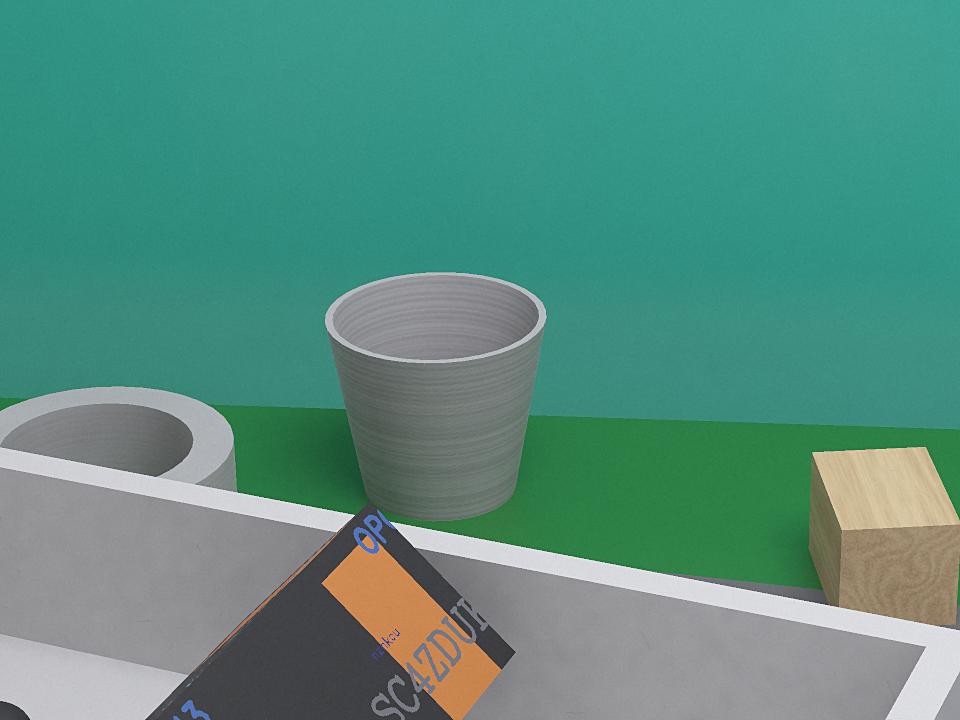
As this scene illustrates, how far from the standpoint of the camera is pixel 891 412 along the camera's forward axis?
1346 mm

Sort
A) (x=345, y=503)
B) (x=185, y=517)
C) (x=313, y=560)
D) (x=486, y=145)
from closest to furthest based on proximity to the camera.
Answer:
(x=313, y=560), (x=185, y=517), (x=345, y=503), (x=486, y=145)

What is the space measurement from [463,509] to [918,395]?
27.7 cm

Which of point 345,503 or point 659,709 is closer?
point 659,709

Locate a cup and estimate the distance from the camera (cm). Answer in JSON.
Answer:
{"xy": [437, 409], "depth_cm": 113.6}

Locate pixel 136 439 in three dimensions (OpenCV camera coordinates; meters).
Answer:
(-0.139, 0.032, 1.168)

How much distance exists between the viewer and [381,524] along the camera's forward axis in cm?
95.5

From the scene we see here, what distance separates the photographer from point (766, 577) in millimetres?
1122

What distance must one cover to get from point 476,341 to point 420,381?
3.18 inches

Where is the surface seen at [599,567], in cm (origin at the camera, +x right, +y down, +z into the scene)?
(4.0, 7.0, 97.8)

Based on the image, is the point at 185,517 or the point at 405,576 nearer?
the point at 405,576

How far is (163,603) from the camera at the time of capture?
1.048 meters

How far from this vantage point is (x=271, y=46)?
130.4 cm

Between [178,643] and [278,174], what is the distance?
336mm

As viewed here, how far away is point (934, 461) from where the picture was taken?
120.8 centimetres

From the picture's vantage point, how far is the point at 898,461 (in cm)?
111.5

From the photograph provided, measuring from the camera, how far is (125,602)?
1.055 m

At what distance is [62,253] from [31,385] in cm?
7.3
